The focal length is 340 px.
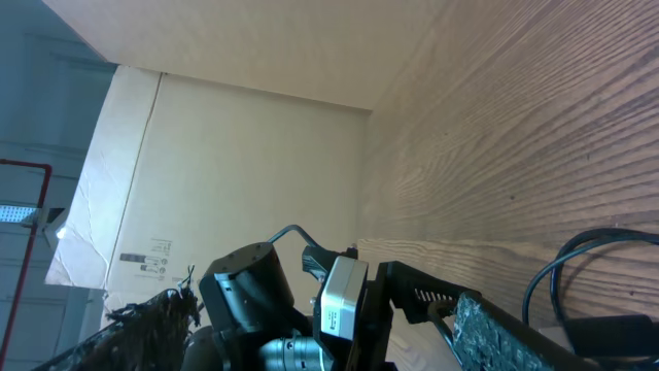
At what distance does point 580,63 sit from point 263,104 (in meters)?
0.89

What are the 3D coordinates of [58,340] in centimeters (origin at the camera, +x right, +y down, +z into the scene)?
(-207.3, 120.7, 255.5)

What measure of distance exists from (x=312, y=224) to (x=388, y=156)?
0.35m

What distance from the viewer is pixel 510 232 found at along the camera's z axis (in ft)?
1.03

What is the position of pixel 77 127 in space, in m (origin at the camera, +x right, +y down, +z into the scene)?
(-2.180, -0.498, 2.896)

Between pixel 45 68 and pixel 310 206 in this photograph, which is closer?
pixel 310 206

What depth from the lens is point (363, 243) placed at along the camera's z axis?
2.945ft

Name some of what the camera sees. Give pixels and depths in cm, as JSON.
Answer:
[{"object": "cardboard wall", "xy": [227, 175], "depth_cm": 99.0}]

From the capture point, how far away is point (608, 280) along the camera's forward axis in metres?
0.21

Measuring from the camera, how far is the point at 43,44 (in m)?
2.72

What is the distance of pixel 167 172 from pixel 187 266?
0.28 metres

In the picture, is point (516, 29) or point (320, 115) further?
point (320, 115)

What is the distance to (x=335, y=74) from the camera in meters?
0.81

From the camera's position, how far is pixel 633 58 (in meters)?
0.21

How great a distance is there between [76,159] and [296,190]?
2.81 metres

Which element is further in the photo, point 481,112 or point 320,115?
point 320,115

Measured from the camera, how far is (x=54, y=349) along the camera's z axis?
8.343 ft

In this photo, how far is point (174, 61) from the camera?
862mm
